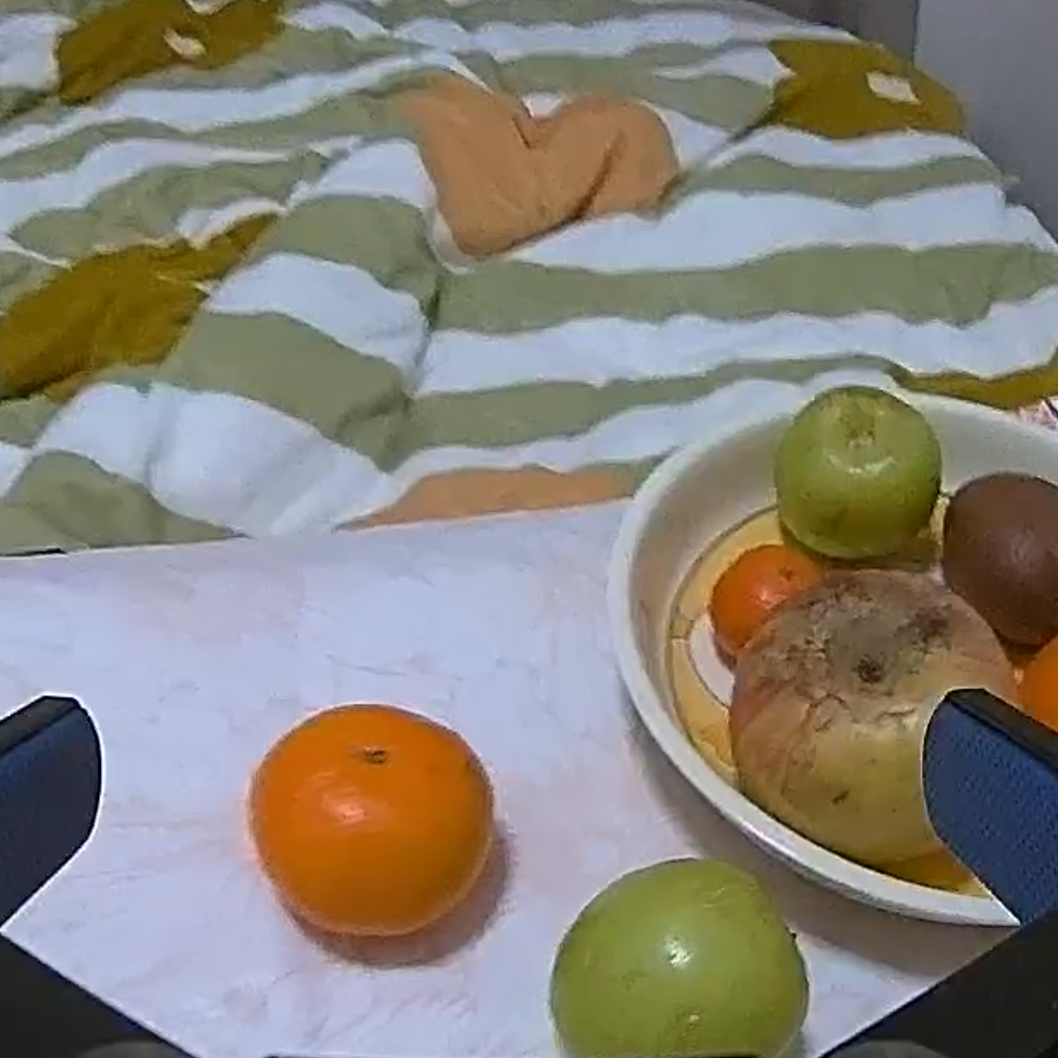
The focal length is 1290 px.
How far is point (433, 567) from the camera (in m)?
0.398
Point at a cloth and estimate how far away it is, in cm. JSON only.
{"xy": [0, 261], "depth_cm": 82.5}
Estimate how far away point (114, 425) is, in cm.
65.7
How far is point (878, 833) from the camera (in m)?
0.274
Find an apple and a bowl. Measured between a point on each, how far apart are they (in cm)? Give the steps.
Apple: at (859, 462), depth ~ 37.2 cm
Bowl: at (698, 509), depth ~ 39.0 cm
Gap in the image plane ~ 4.9 cm
Depth gap = 39.0 - 37.2 = 1.8 cm
Distance = sqrt(gap in the image plane**2 + depth gap**2) = sqrt(4.9**2 + 1.8**2) = 5.2 cm
